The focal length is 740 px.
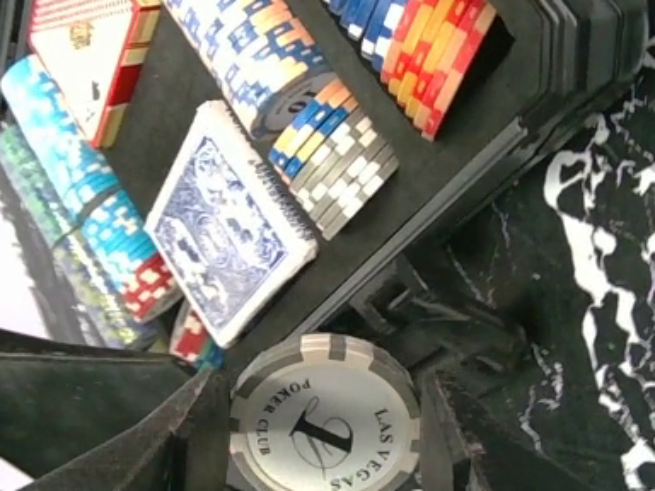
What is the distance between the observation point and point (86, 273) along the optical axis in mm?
391

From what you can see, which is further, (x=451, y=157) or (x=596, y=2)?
(x=451, y=157)

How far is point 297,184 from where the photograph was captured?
226 mm

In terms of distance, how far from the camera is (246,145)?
0.261 m

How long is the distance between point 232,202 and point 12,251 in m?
0.488

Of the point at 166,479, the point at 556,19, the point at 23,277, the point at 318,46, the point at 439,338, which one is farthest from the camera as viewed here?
the point at 23,277

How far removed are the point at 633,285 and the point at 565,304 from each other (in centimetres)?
2.8

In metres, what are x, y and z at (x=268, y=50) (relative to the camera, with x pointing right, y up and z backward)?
(-0.017, 0.056, -0.220)

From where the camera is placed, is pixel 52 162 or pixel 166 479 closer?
pixel 166 479

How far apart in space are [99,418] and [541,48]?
0.511ft

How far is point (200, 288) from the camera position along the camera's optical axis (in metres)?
0.313

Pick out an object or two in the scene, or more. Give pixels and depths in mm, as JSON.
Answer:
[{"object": "red deck", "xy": [87, 11], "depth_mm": 302}, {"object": "blue deck", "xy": [227, 224], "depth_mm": 280}, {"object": "white-grey poker chip", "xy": [328, 421], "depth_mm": 146}]

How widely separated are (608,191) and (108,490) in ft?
0.606

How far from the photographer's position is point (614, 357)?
0.241 m

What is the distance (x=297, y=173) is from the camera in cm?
22.3

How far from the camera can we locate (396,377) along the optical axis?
0.470 ft

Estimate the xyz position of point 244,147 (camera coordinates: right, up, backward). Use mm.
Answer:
(-28, 33, -261)

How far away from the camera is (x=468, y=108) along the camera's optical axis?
0.191m
